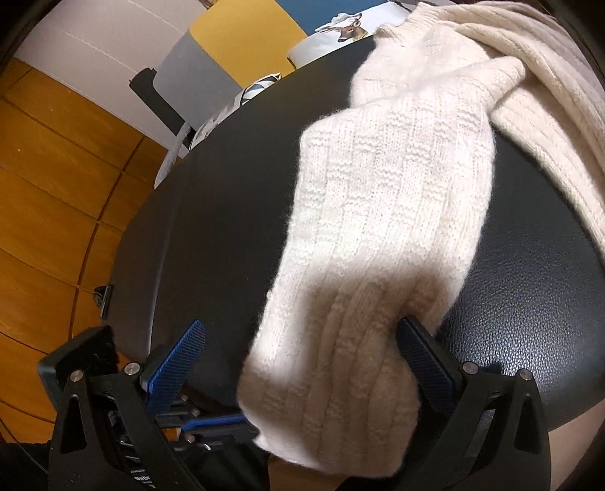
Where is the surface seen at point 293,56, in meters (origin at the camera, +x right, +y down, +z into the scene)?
(-0.012, -0.810, 0.712)

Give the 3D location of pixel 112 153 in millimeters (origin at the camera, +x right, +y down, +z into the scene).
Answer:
(-1190, -642, 1054)

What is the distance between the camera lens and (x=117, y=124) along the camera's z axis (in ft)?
3.57

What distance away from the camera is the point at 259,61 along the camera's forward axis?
29.54 inches

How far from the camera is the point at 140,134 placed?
1.25 meters

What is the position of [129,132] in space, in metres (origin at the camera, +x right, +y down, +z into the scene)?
(-1.186, -0.857, 1.172)

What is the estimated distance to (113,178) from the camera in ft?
3.47

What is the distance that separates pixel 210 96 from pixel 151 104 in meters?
0.43

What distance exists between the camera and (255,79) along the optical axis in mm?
830

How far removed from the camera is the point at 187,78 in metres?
0.82

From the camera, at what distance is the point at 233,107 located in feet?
3.09

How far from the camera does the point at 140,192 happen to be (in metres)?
1.22

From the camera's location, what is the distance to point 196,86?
2.835 feet
